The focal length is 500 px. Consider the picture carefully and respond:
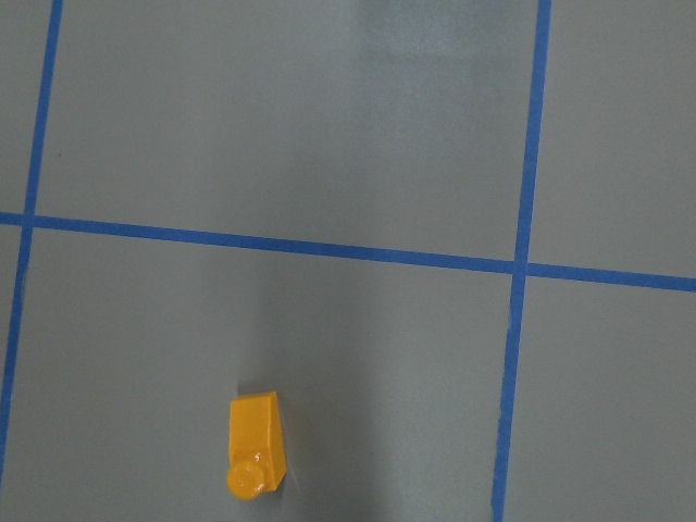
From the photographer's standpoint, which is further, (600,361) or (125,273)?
(125,273)

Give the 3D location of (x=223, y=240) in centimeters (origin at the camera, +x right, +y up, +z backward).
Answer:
(-10.2, 1.5, -40.8)

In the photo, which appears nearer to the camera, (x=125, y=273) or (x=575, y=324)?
(x=575, y=324)

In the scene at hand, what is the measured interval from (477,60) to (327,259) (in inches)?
7.75

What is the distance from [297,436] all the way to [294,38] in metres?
0.320

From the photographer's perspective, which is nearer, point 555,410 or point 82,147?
point 555,410

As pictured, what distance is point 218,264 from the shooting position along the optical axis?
1.337 ft

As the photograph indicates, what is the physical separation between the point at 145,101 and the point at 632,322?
0.425 metres

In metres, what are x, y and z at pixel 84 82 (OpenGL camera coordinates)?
(-0.223, 0.150, -0.423)

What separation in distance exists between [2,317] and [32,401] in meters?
0.075

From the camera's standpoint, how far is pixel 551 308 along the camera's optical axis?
1.263ft

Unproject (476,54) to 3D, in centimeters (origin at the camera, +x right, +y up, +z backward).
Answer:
(10.1, 16.2, -39.7)

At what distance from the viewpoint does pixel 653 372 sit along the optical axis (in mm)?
378

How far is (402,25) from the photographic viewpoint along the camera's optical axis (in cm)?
40.3

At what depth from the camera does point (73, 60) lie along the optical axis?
0.424 metres

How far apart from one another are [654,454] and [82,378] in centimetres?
45.2

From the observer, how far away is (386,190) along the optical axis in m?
0.399

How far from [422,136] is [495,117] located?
5.8cm

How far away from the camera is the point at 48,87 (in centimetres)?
42.5

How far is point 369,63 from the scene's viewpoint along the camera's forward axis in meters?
0.404

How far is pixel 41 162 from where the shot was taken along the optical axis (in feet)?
1.389
